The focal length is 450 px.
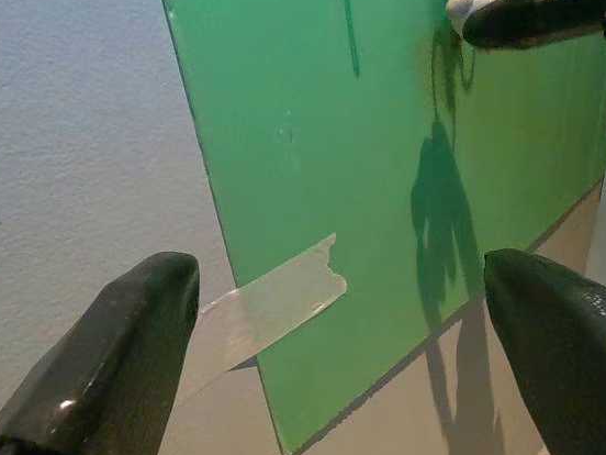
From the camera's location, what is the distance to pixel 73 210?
17.7 centimetres

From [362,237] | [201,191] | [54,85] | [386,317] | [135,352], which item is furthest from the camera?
[386,317]

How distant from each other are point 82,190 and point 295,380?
17.4 centimetres

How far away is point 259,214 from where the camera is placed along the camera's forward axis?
0.231 m

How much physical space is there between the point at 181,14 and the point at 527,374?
0.575 ft

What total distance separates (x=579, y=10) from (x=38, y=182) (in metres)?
0.246

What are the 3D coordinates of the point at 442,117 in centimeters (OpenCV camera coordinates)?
(9.7, -7.6, 30.9)

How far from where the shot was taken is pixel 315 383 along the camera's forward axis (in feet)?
0.974

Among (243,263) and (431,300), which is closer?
(243,263)

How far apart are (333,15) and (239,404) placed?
218 mm

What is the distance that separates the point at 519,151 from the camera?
40.0cm

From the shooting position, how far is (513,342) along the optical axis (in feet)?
0.289

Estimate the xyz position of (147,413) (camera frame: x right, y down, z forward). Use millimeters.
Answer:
(-25, 30, 71)

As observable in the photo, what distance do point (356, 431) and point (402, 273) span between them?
0.132m

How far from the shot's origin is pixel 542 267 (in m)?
0.084

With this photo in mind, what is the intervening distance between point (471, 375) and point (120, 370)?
0.485 m

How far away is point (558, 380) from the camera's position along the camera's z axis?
0.073 metres

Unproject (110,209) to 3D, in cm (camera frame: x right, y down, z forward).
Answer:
(-8.0, -0.7, 18.6)

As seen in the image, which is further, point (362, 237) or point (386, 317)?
point (386, 317)

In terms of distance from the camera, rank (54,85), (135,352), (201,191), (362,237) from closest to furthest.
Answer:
(135,352) → (54,85) → (201,191) → (362,237)

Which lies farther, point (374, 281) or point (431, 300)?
point (431, 300)

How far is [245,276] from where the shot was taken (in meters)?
0.236

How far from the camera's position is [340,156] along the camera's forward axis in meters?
0.256
